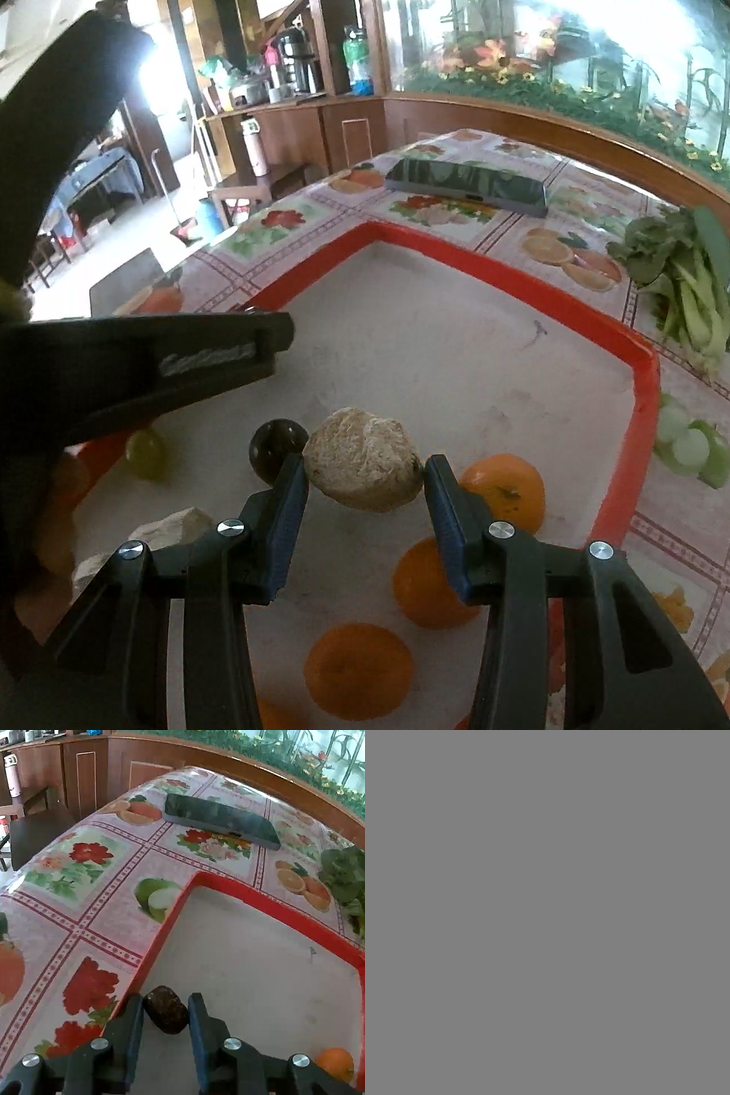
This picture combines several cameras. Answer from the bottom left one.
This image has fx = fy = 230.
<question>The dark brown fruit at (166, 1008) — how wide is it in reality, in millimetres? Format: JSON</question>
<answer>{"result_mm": 19}</answer>
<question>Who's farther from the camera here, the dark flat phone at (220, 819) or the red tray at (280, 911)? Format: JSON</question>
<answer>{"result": "dark flat phone"}</answer>
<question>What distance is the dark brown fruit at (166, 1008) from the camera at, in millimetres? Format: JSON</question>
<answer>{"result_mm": 114}</answer>
